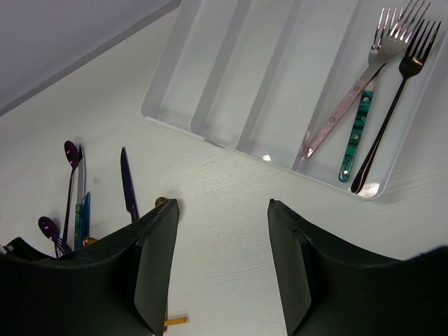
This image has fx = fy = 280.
**How far forward along the tool axis does the tray at (x=210, y=91) sit relative to the gripper's fingertips? Roughly is fine. Tell me briefly.**
Looks like 11 inches.

**Would the gripper have to move left or right to meet the blue knife at (x=126, y=175)? Tell me briefly.**
Left.

**How far to the left or right of where the gripper is pointing is the silver fork at (x=329, y=126)? Roughly is fine. Reply in plain English.**
5 inches right to line up with the silver fork at (x=329, y=126).

**How far apart are the fingertips and the dark fork at (x=392, y=108)? Roughly is fine. Tell me briefly.**
The fingertips are 11 inches from the dark fork at (x=392, y=108).

**Estimate how far the teal-handled utensil at (x=353, y=137) sits to the left or right of the gripper tips. Roughly is fine. Tell me briefly.**
6 inches right, roughly.

